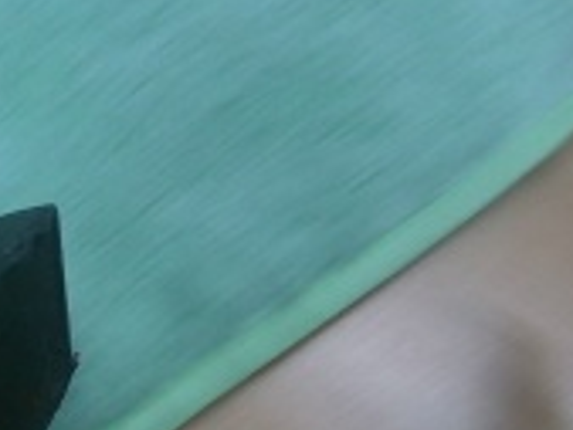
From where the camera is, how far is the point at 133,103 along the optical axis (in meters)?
0.14

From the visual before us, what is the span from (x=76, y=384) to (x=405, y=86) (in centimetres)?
7.9

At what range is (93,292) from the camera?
12.4 cm

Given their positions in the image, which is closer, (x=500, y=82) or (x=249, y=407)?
(x=249, y=407)

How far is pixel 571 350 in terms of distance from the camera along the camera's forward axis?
12.1 cm

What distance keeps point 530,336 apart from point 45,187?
87mm

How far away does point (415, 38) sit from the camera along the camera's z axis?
14.5cm

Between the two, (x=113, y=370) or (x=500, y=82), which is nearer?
(x=113, y=370)

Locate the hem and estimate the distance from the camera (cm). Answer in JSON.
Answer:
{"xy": [381, 259], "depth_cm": 12.7}

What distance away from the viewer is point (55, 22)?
14.5cm

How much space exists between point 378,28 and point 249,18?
0.084 feet

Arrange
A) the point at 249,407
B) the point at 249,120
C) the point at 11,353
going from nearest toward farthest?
the point at 11,353 < the point at 249,407 < the point at 249,120

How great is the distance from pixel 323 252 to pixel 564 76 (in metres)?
0.06

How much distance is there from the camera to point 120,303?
123mm

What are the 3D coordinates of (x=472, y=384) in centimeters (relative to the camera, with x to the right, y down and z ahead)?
(3.0, 2.7, 11.9)

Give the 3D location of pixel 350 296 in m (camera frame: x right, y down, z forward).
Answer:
(0.011, 0.014, 0.124)

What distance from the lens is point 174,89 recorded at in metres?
0.14

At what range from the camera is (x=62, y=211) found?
0.424 ft
